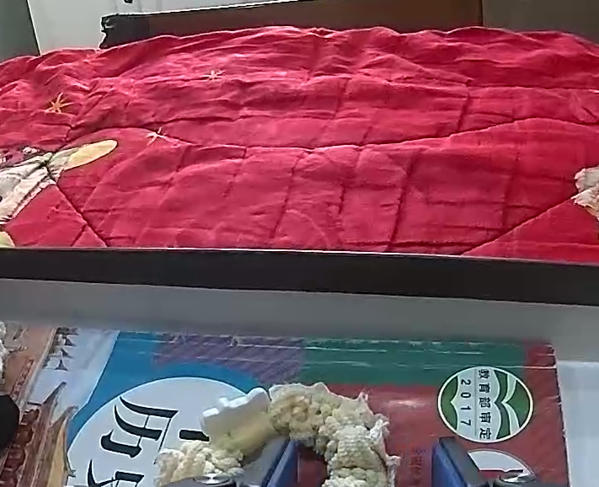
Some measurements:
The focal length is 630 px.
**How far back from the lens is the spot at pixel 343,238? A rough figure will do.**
28 cm

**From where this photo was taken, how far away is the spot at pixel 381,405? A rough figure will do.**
19 cm

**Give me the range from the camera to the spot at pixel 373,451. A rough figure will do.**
16 cm

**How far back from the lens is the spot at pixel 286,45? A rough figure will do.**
50 cm

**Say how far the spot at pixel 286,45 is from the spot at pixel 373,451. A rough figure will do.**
41 cm

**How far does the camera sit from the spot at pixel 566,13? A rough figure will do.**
117 cm

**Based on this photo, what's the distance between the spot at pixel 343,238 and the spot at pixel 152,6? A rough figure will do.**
176 cm

